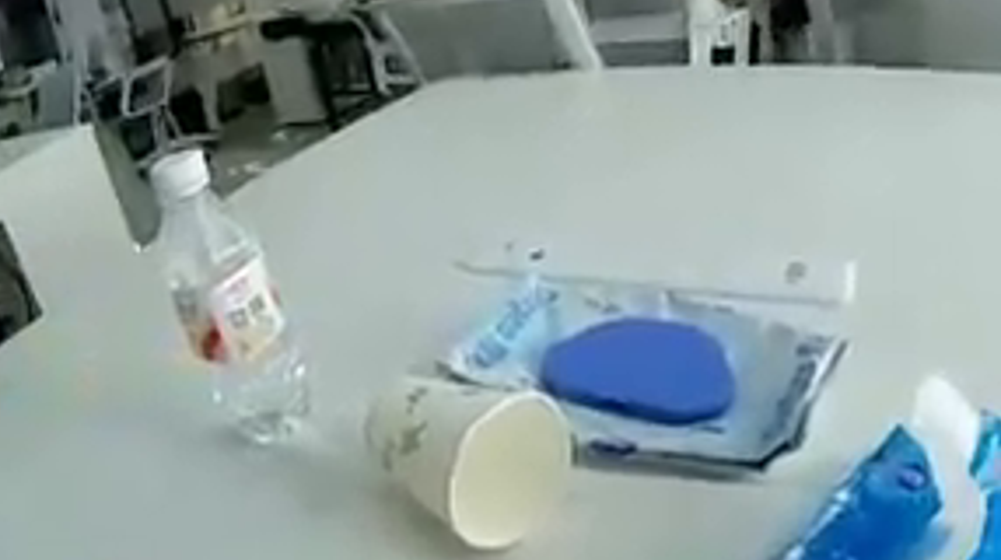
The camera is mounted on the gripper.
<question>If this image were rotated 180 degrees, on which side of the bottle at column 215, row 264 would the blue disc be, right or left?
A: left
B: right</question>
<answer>A</answer>
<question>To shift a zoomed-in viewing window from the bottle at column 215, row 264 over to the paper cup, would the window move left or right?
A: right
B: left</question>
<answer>A</answer>
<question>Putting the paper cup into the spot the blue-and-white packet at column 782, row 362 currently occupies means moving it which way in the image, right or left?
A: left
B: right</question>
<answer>B</answer>
